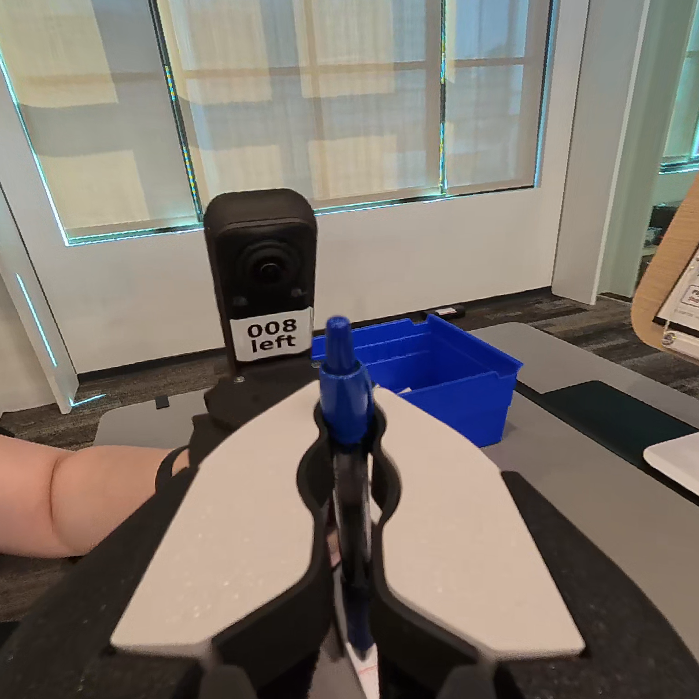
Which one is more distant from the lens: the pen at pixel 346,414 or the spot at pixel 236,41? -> spot at pixel 236,41
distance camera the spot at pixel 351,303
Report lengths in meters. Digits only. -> 3.207
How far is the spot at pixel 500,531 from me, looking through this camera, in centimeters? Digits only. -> 7.6
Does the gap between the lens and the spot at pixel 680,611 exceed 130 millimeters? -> Yes
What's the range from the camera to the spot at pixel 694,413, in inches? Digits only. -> 22.2
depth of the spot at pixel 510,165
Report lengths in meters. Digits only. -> 3.411
